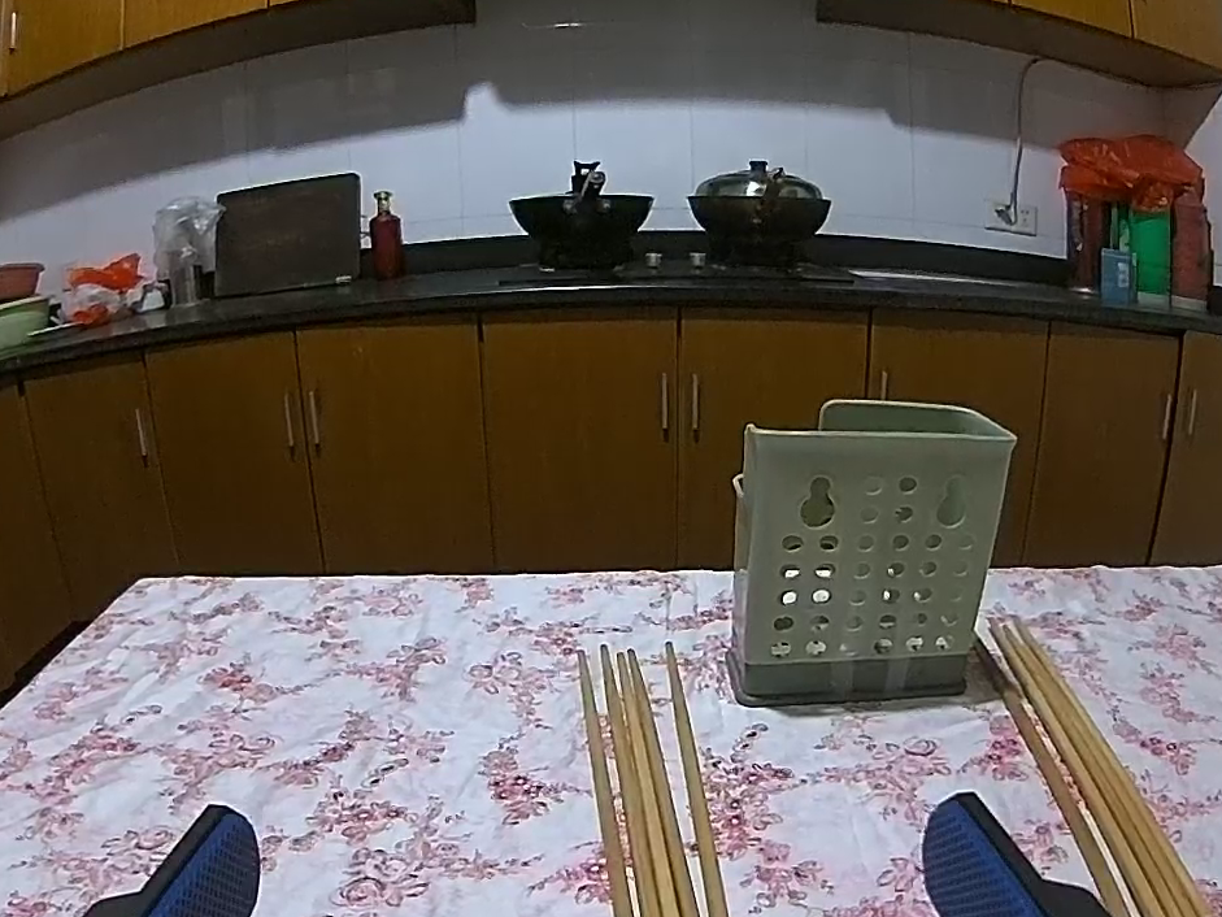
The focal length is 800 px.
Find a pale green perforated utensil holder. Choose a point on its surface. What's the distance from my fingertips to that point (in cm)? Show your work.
Where the fingertips would meet: at (590, 787), depth ≈ 13.1 cm
Pale green perforated utensil holder: at (865, 573), depth ≈ 37.3 cm
Forward = object depth - fingertip depth = 37.3 - 13.1 = 24.2 cm
Right of the fingertips ≈ 13.2 cm
Down from the fingertips ≈ -3.7 cm
Straight-line distance = √(forward² + right² + down²) = √(24.2² + 13.2² + (-3.7)²) = 27.8 cm
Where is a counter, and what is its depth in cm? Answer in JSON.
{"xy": [596, 294], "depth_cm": 144.2}
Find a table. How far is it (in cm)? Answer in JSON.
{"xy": [285, 722], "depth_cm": 39.0}
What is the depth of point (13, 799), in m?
0.314
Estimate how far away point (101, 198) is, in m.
1.847
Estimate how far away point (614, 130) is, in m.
1.803
